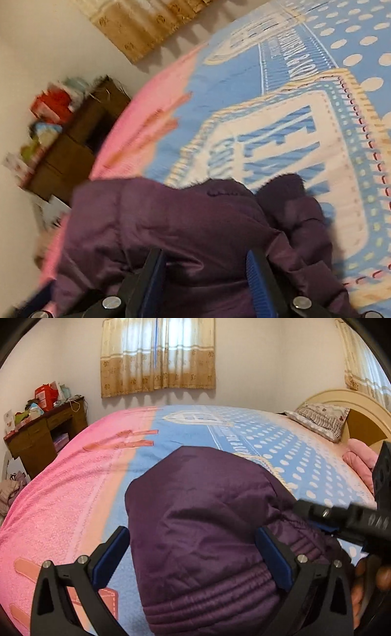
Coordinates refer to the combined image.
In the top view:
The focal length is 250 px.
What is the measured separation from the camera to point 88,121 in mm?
1887

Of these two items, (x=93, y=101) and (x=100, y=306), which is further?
(x=93, y=101)

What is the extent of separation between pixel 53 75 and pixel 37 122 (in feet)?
2.274

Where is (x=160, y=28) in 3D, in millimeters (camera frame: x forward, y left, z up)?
(1783, 280, 1057)

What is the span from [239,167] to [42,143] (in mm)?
1774

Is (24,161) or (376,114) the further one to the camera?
(24,161)

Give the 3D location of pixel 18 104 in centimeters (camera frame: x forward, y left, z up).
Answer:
(191.1, 169.0, 57.8)

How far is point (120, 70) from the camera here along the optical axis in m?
2.176

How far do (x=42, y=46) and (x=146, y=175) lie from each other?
2.463 meters

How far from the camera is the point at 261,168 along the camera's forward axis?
0.282 metres

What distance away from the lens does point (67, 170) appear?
1.581 meters

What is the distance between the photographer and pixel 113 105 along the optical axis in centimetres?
213.8

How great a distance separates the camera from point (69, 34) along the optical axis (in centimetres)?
192.1

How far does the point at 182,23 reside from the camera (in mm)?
1732

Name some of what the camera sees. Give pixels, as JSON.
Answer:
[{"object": "jacket", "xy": [202, 220]}]

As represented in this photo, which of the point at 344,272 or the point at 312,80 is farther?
the point at 312,80

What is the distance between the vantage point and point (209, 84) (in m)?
0.596

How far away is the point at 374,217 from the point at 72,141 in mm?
1874
